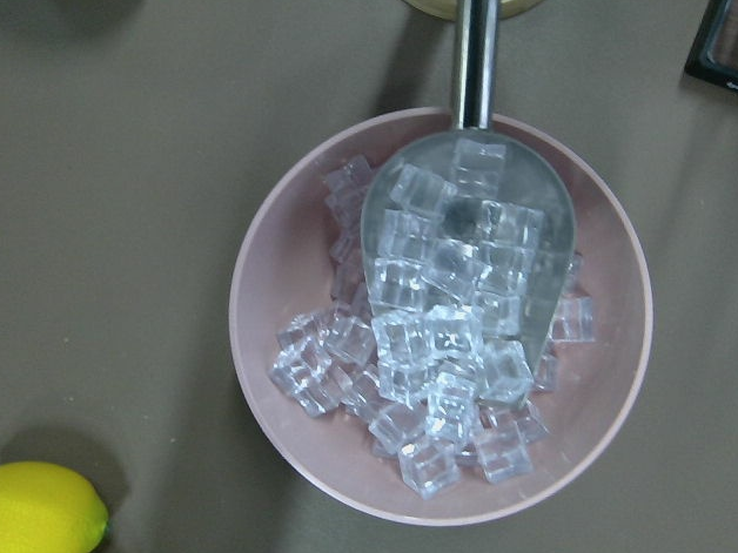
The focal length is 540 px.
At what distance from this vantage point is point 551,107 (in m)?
0.35

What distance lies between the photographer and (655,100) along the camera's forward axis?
0.34m

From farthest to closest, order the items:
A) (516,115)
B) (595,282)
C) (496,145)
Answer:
(516,115) > (595,282) > (496,145)

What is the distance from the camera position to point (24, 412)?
0.36 metres

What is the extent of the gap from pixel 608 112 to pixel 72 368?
0.39 meters

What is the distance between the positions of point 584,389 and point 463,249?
102 mm

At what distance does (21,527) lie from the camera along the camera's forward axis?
30.0 cm

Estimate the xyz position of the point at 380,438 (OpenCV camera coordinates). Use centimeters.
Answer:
(0.6, 8.5, 28.5)

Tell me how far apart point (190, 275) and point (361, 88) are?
6.45 inches

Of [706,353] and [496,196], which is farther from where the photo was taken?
[706,353]

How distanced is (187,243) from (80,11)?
168 mm

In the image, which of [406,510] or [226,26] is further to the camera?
[226,26]

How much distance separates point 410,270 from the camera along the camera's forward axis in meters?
0.27

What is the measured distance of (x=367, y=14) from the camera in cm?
34.8

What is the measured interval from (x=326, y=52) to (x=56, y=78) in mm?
177

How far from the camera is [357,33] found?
0.35 metres

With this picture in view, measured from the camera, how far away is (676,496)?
34.9 centimetres

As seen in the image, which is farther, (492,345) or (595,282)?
(595,282)

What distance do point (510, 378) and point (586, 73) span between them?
210 mm

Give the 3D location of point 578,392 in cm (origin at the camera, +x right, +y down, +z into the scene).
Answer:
(11.2, 6.2, 29.0)

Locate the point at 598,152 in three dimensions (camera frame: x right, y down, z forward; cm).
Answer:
(14.6, -7.9, 34.6)

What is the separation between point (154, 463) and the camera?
35.7 centimetres

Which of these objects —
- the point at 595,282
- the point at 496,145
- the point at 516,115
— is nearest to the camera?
the point at 496,145
